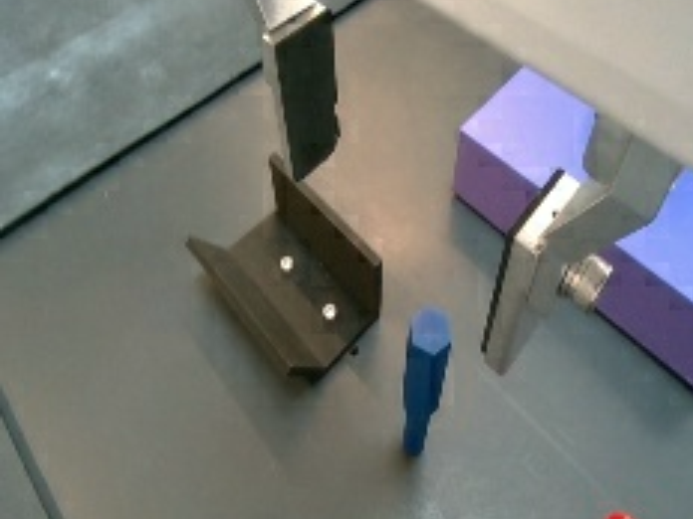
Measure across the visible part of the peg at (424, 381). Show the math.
Real span ≈ 2.3 cm
Edge pixels: (403, 379), (444, 384)
Span in the image = √((444 - 403)² + (384 - 379)²) = 41 px
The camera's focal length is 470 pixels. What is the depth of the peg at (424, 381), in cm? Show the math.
Depth = focal length × real span / span in the image = 470 × 2.3 / 41 = 26.4 cm
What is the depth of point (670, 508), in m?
0.296
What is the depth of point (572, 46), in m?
0.066
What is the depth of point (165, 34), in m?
0.451
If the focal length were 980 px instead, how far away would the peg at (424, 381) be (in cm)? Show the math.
Depth = focal length × real span / span in the image = 980 × 2.3 / 41 = 55.0 cm
